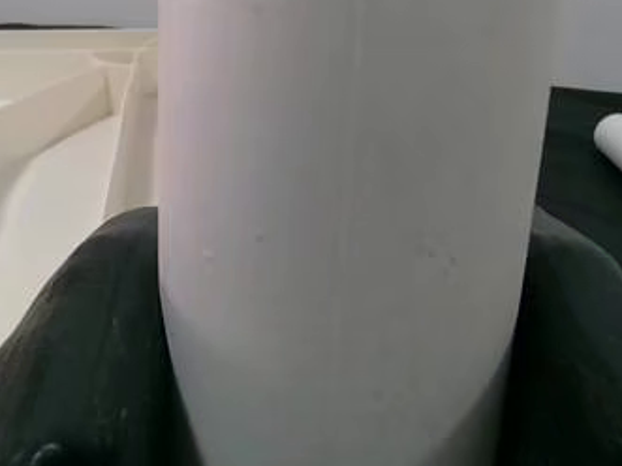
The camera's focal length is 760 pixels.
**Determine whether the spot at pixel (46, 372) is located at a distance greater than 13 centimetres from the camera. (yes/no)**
No

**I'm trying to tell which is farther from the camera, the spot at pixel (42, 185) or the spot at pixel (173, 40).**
The spot at pixel (42, 185) is further.

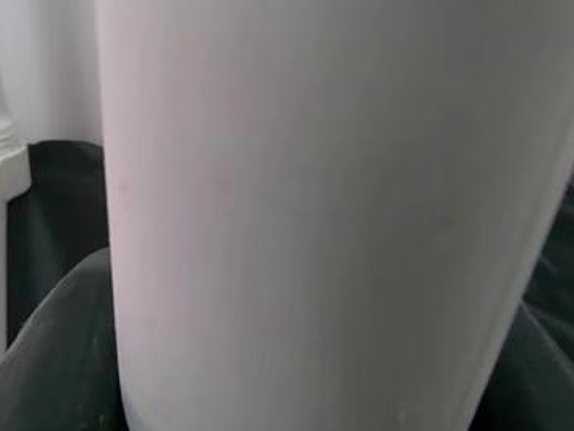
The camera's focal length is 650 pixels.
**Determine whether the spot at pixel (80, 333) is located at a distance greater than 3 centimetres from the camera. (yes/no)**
Yes

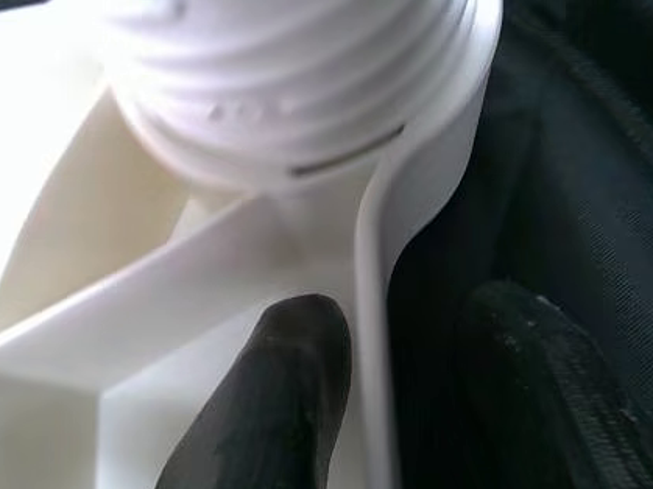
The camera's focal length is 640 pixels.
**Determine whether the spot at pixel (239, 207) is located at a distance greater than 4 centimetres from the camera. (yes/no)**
Yes

